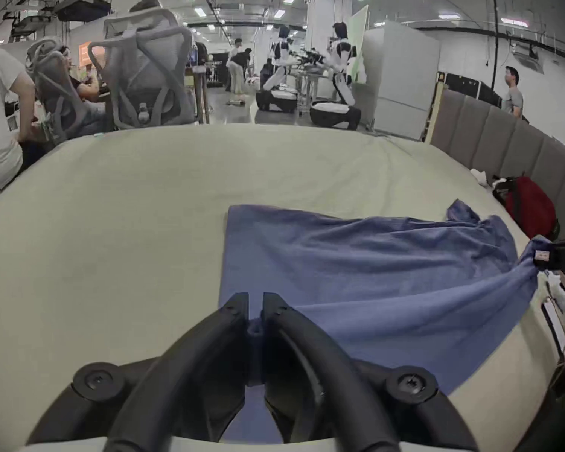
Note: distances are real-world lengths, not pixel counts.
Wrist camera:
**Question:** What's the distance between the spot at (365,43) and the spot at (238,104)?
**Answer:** 2.60 metres.

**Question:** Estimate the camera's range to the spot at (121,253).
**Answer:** 0.25 metres.

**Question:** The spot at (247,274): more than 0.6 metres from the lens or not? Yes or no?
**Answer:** No.

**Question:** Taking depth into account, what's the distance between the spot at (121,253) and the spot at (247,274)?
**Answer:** 0.19 metres.

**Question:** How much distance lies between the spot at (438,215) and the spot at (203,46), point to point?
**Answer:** 2.07 metres.

